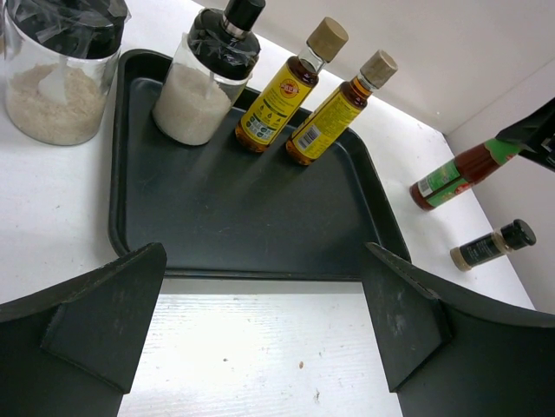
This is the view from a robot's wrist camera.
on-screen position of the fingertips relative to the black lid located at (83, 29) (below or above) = below
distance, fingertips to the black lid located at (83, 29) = 6.5 inches
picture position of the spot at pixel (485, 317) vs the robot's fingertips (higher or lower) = lower
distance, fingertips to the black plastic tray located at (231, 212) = 7.0 inches
